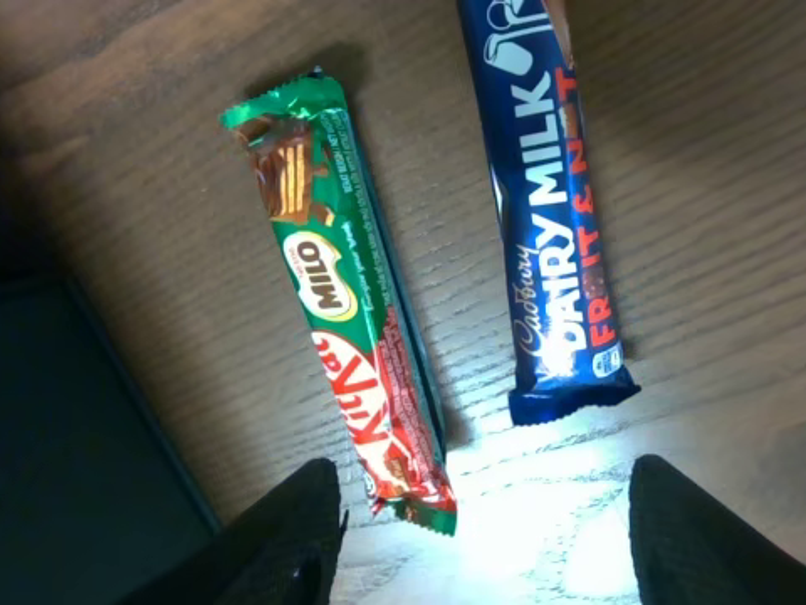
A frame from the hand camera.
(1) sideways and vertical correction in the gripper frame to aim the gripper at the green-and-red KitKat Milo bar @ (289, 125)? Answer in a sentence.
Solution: The alignment correction needed for the green-and-red KitKat Milo bar @ (289, 125) in the end effector's frame is 52 mm left and 53 mm up.
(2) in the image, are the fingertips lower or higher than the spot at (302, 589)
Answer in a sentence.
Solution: In the image, the fingertips appear higher than the spot at (302, 589).
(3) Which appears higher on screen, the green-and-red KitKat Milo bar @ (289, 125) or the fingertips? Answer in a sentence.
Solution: The green-and-red KitKat Milo bar @ (289, 125) is higher in the camera image.
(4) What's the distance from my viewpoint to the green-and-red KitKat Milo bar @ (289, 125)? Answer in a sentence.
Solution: The green-and-red KitKat Milo bar @ (289, 125) lies at roughly 148 mm from the camera.
